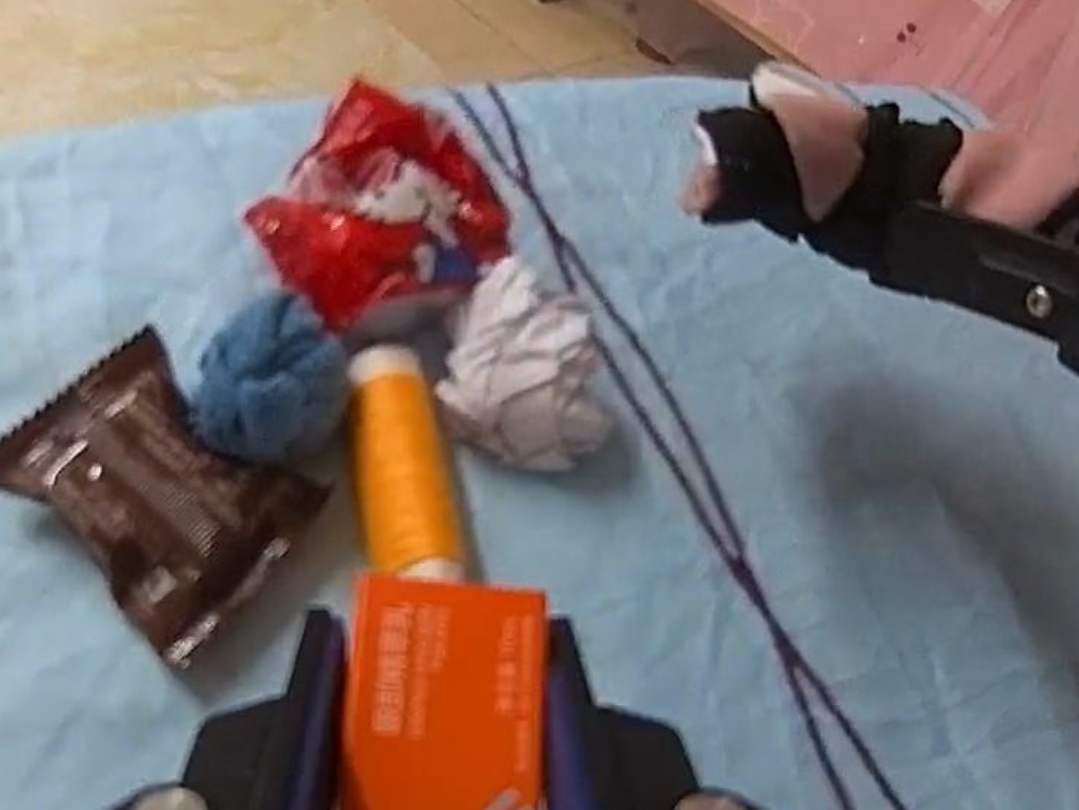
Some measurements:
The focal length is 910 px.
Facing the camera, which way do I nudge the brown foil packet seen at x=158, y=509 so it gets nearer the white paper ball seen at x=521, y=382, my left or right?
Left
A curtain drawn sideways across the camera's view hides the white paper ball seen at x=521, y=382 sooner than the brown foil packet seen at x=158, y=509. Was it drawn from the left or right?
Right
